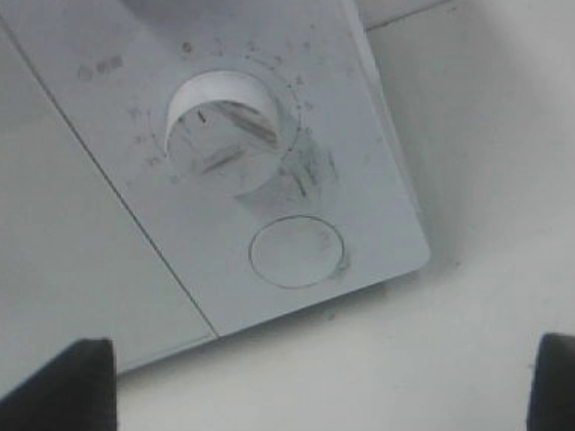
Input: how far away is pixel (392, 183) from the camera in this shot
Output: 26.8 centimeters
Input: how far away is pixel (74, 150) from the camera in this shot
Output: 25.3 centimeters
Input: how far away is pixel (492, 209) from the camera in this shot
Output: 32.9 centimeters
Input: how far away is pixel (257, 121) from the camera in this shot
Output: 22.9 centimeters
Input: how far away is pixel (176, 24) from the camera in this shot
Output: 22.6 centimeters
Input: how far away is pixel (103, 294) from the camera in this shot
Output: 29.4 centimeters
